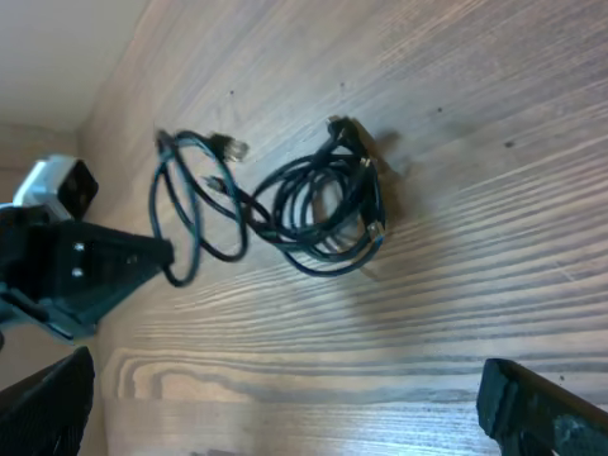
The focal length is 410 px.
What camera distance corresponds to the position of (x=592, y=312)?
0.791 feet

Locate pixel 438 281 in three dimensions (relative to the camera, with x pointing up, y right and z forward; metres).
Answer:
(-0.040, 0.101, 0.311)

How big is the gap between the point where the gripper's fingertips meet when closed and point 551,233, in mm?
227

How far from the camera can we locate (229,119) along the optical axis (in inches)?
20.24

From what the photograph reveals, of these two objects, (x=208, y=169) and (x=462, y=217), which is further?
(x=208, y=169)

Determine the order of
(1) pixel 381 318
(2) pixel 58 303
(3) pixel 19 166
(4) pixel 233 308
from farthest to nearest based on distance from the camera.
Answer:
1. (3) pixel 19 166
2. (4) pixel 233 308
3. (1) pixel 381 318
4. (2) pixel 58 303

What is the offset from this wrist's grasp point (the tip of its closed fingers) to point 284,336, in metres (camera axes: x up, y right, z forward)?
(-0.082, -0.018, 0.346)

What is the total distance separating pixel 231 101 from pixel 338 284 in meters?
0.275

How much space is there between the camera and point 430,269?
1.039 feet

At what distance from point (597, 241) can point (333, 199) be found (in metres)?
0.206

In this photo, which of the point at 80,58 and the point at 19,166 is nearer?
the point at 80,58

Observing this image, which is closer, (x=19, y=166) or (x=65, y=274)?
(x=65, y=274)

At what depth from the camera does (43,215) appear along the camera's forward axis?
27.1 cm

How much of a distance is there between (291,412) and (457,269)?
246mm

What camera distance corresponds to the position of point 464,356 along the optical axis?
0.297 m

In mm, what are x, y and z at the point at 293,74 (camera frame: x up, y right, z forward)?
(160, -11, 427)

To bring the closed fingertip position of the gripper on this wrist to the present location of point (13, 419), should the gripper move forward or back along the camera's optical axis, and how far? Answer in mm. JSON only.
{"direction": "back", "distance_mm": 28}

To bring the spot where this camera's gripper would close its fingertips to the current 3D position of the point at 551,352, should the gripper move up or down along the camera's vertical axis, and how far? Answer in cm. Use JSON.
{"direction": "down", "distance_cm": 4.2}

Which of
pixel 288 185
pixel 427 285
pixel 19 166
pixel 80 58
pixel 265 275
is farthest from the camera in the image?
pixel 19 166

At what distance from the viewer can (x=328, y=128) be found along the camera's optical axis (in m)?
0.384

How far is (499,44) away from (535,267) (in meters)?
0.150

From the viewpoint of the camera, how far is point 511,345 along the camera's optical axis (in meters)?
0.273

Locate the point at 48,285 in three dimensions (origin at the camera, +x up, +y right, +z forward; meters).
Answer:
(-0.038, -0.166, 0.261)

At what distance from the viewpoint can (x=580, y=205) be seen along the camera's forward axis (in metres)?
0.245

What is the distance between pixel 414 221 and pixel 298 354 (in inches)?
7.55

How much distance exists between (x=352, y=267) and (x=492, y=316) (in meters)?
0.123

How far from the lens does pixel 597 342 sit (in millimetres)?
240
